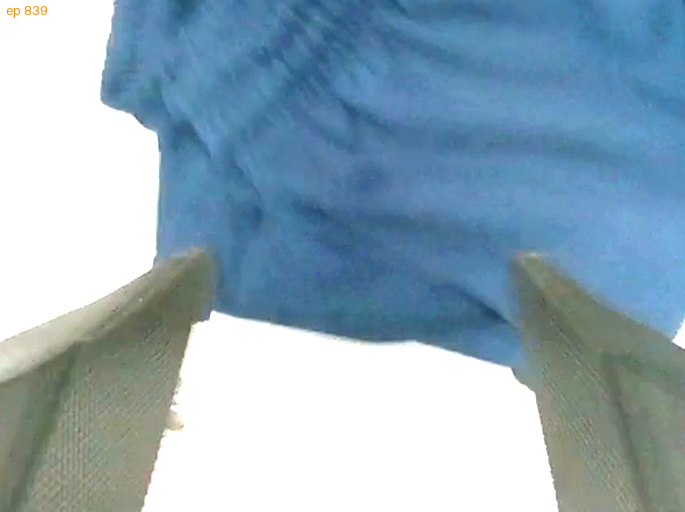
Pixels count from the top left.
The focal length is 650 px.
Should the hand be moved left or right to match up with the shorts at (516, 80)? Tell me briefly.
right

